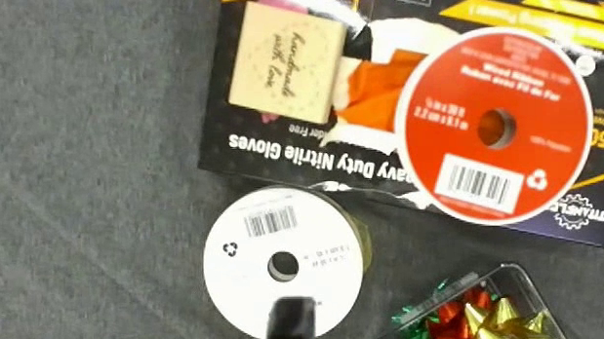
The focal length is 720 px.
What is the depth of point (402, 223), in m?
0.467
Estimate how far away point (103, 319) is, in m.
0.481
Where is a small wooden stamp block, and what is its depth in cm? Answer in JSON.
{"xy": [286, 57], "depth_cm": 36.5}
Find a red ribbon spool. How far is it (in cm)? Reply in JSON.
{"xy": [448, 131], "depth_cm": 36.7}
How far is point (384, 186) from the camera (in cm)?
40.4
